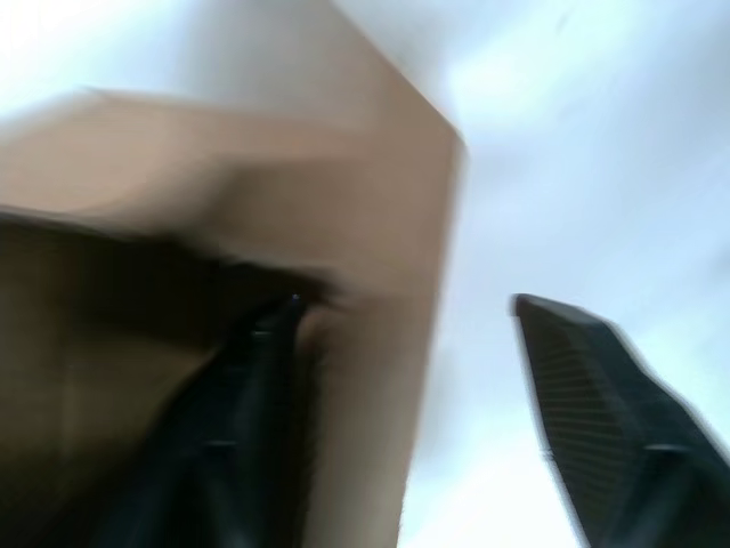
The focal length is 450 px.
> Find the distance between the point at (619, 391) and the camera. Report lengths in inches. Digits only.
2.5
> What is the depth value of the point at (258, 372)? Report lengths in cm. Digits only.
6.7
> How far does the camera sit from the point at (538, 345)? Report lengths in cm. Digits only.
8.6
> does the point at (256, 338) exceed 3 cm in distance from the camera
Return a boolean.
True
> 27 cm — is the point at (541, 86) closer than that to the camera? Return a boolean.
True
